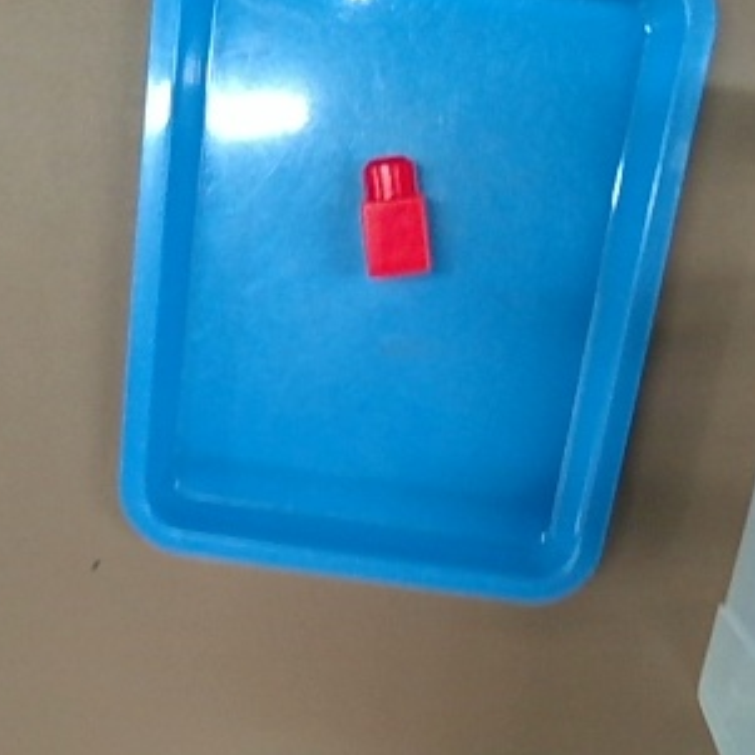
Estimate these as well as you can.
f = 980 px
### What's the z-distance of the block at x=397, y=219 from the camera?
0.482 m or so.

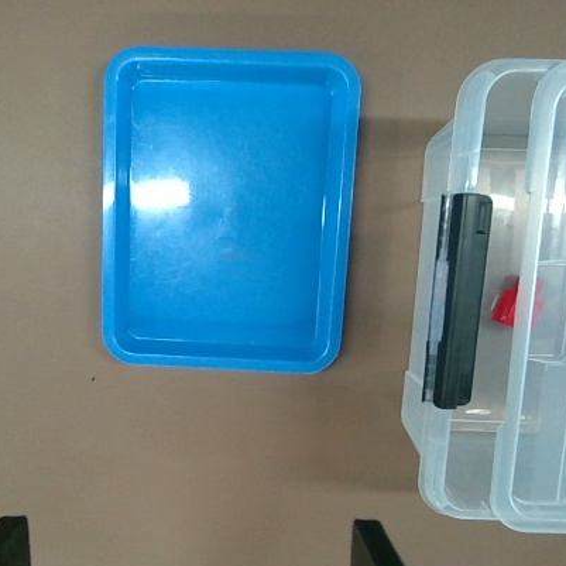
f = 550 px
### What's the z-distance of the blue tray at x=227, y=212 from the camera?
0.607 m or so.

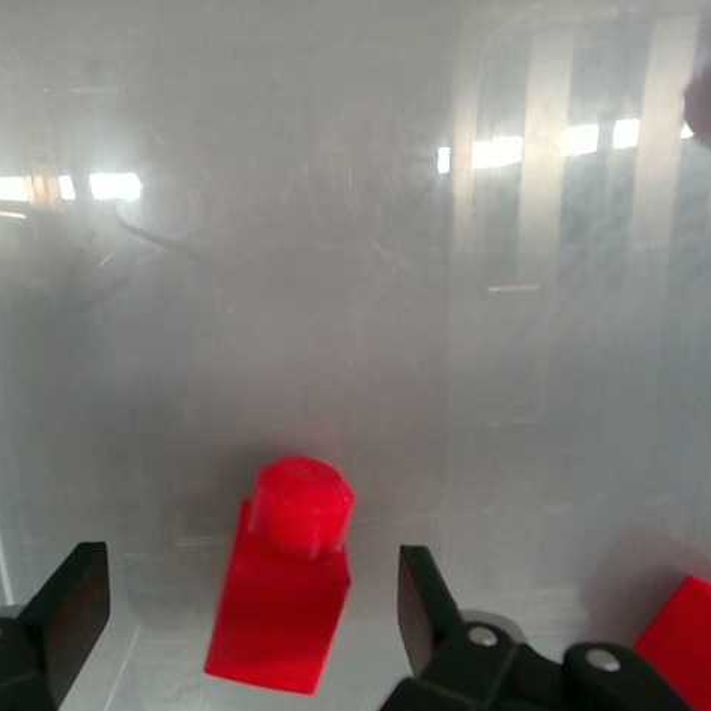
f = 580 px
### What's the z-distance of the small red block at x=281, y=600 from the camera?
0.144 m or so.

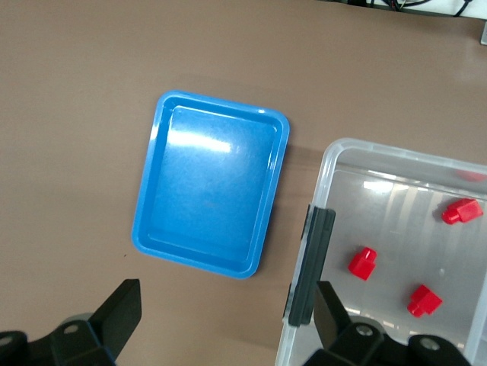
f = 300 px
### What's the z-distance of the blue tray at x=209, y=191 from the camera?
0.602 m or so.

